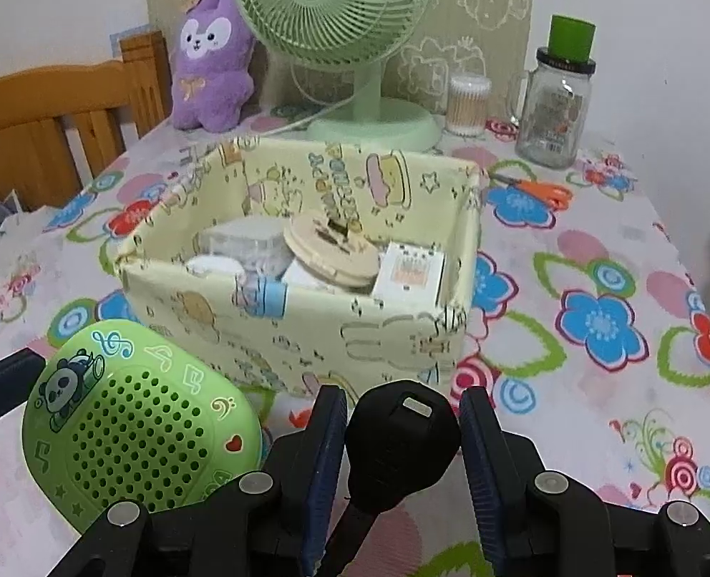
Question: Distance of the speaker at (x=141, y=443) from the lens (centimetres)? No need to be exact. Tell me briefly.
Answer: Somewhere near 12 cm.

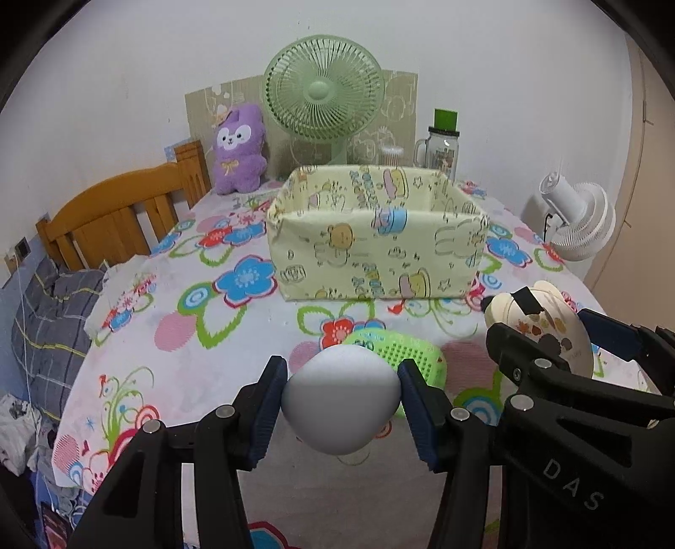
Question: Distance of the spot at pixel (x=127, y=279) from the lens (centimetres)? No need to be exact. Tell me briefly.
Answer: Somewhere near 42 cm.

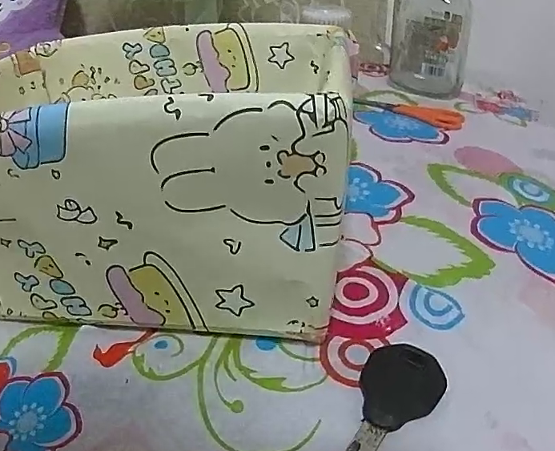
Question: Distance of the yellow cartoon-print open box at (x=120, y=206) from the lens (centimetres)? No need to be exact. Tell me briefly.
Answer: Somewhere near 16 cm.

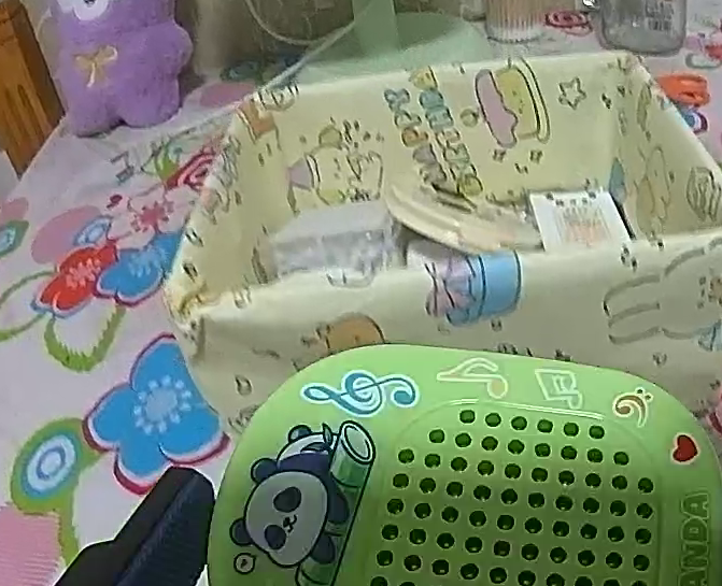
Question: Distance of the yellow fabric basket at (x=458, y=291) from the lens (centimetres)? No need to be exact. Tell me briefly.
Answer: Somewhere near 19 cm.

